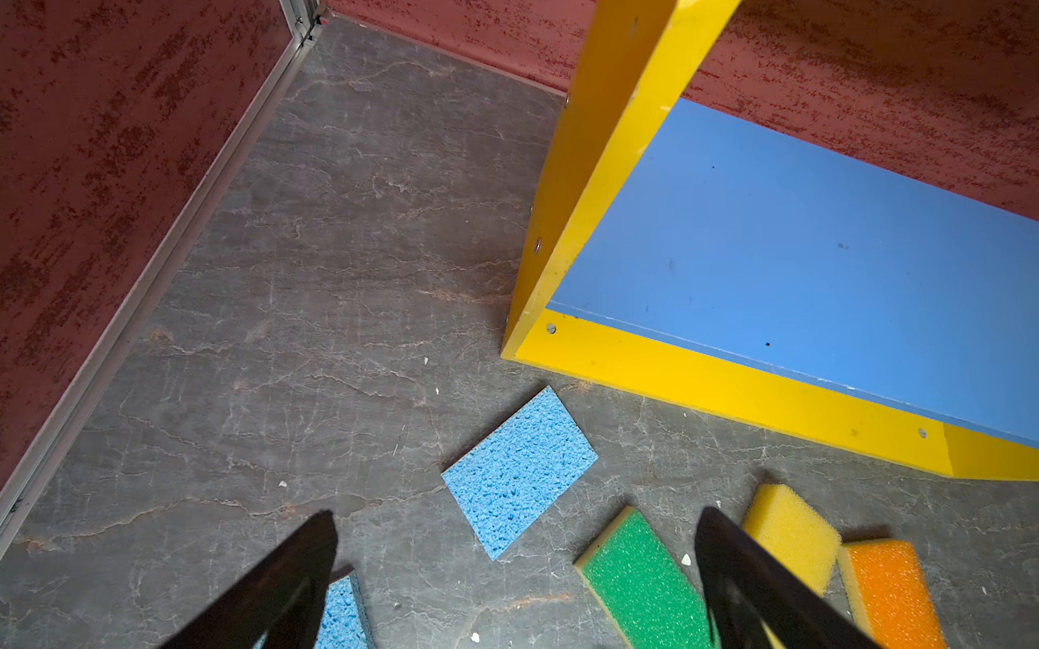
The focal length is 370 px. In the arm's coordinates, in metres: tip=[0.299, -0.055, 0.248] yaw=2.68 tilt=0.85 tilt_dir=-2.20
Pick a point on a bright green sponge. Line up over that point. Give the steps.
Bright green sponge: at (655, 607)
Going straight down, the gripper lands at: (467, 490)
Error right in the image ≈ 0.153 m
Error up in the image ≈ -0.083 m
Image right, in the arm's axes = (cos(yaw), sin(yaw)) = (cos(2.68), sin(2.68)) = (-0.895, 0.445)
Image up, in the arm's axes = (-sin(yaw), cos(yaw)) = (-0.445, -0.895)
Move = error right · image right + error up · image up = 0.153 · (-0.895, 0.445) + (-0.083) · (-0.445, -0.895) = (-0.100, 0.142) m
New position = tip + move = (0.299, -0.055) + (-0.100, 0.142) = (0.199, 0.087) m
Length of the move = √((-0.100)² + 0.142²) = 0.174 m
Lined up before the move (within 0.02 m)? 0.174 ≥ 0.02, so no
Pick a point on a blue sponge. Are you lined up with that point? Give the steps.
Blue sponge: at (532, 458)
Going straight down, the gripper lands at: (467, 490)
Error right in the image ≈ 0.056 m
Error up in the image ≈ 0.023 m
Image right, in the arm's axes = (cos(yaw), sin(yaw)) = (cos(2.68), sin(2.68)) = (-0.895, 0.445)
Image up, in the arm's axes = (-sin(yaw), cos(yaw)) = (-0.445, -0.895)
Move = error right · image right + error up · image up = 0.056 · (-0.895, 0.445) + 0.023 · (-0.445, -0.895) = (-0.060, 0.004) m
New position = tip + move = (0.299, -0.055) + (-0.060, 0.004) = (0.239, -0.051) m
Length of the move = √((-0.060)² + 0.004²) = 0.060 m
Lined up (within 0.02 m)? 0.060 ≥ 0.02, so no
